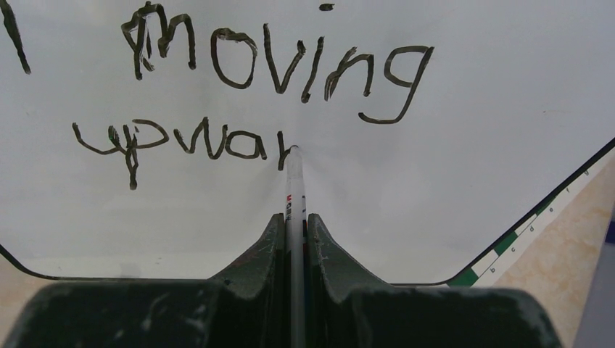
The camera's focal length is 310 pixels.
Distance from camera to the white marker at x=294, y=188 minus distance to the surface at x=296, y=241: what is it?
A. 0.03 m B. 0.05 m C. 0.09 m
B

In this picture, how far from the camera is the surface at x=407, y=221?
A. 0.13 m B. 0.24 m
B

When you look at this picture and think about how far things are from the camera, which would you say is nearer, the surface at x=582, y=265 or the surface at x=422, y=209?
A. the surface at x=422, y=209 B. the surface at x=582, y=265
A

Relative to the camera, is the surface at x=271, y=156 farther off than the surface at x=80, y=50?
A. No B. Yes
B

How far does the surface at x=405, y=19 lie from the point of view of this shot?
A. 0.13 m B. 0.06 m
A

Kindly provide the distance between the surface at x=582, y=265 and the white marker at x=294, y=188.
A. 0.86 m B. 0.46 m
B

